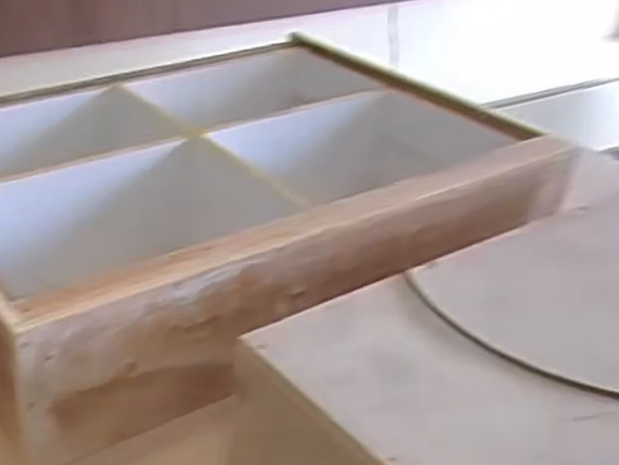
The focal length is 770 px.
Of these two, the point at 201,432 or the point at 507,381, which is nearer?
the point at 507,381

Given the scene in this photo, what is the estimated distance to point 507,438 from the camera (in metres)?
0.71

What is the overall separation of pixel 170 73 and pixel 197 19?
3.602 ft

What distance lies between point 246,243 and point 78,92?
66.5 centimetres

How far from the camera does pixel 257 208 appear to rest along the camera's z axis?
1372 mm

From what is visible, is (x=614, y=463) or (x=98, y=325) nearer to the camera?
(x=614, y=463)

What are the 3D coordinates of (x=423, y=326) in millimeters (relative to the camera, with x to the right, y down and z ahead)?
(118, 103, 861)

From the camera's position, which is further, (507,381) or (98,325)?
(98,325)

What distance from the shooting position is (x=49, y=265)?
1.41m

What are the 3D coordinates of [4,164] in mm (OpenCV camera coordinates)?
(-592, -137, 1464)

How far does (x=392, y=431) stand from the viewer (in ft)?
2.32

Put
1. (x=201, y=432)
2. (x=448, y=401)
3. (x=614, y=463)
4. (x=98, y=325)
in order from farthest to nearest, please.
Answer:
(x=201, y=432), (x=98, y=325), (x=448, y=401), (x=614, y=463)

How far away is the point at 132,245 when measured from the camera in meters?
1.42

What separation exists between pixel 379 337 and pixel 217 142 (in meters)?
0.64

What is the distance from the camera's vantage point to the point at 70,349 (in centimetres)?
84.9

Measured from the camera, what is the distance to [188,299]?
91.2 cm

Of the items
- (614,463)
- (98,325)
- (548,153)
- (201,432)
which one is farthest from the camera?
(548,153)

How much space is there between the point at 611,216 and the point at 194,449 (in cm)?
59.6

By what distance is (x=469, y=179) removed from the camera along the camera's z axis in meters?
1.25

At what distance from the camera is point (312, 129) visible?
1.41 metres

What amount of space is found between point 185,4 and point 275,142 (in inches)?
52.55

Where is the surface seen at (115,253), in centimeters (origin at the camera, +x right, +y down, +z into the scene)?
(-36.2, 3.7, 142.1)

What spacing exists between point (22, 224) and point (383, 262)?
0.68 meters
